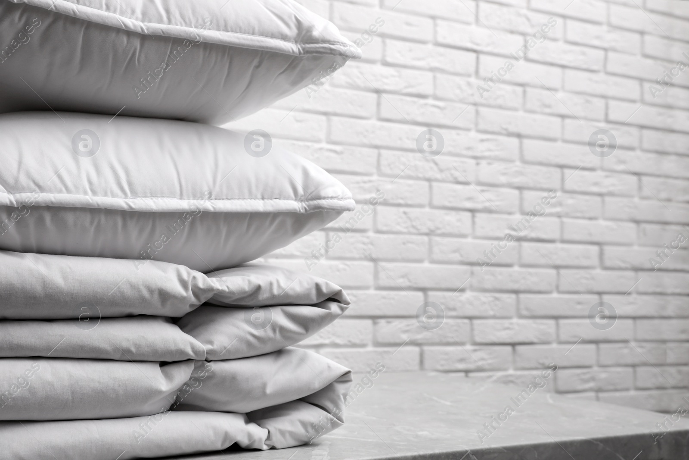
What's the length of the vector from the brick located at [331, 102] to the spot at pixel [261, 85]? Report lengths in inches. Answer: ~25.0 in
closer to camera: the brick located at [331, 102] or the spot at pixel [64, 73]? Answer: the spot at pixel [64, 73]
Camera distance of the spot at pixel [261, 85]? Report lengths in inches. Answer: ~47.9 in
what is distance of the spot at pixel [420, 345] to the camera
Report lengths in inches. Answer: ~74.7 in
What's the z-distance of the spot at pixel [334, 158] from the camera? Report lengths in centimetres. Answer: ~184.1 cm
